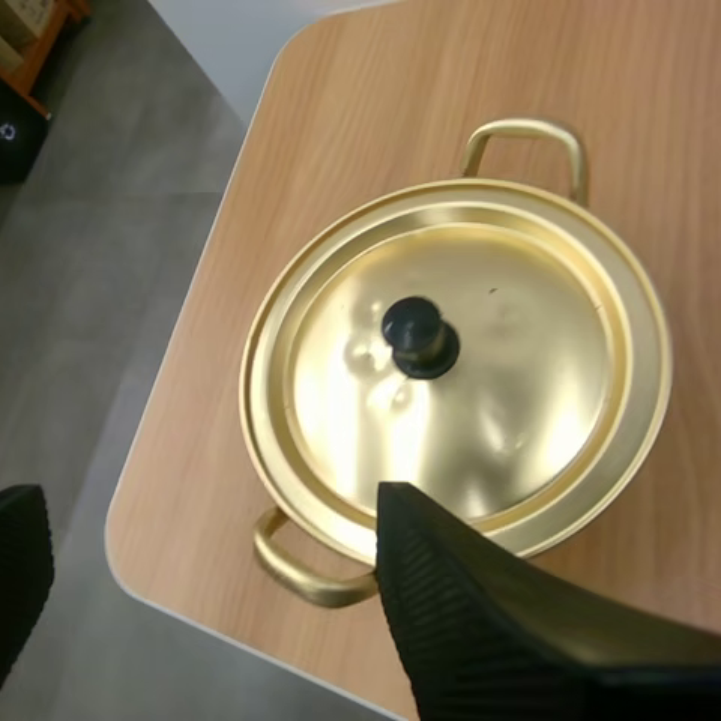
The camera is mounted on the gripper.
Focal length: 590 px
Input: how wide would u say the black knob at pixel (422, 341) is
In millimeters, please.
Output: 22 millimeters.
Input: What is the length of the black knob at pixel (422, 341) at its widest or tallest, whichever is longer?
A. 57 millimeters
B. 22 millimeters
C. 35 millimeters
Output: C
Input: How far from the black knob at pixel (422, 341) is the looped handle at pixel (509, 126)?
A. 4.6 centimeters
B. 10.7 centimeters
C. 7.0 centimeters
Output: B
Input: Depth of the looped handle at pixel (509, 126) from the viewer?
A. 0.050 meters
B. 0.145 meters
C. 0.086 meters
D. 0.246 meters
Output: D
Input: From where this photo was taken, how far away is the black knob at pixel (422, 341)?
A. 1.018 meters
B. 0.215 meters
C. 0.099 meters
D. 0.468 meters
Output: B
